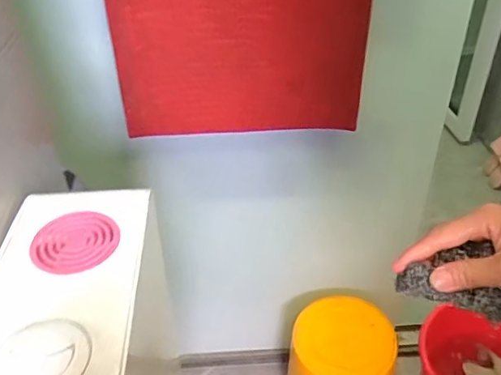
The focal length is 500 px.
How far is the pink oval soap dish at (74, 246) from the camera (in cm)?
39.5
